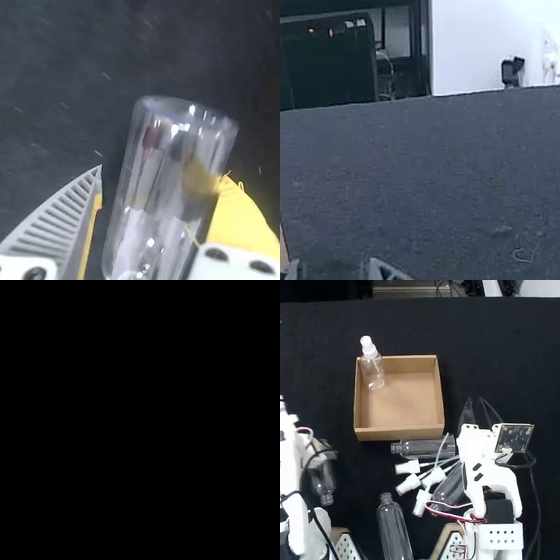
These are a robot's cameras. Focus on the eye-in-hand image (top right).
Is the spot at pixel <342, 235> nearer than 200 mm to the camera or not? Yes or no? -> no
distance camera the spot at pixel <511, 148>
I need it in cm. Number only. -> 35.2
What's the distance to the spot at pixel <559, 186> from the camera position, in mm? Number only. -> 320
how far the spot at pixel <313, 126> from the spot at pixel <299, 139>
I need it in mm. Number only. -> 16
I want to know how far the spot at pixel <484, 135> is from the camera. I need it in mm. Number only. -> 364
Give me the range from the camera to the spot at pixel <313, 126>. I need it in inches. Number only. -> 15.5
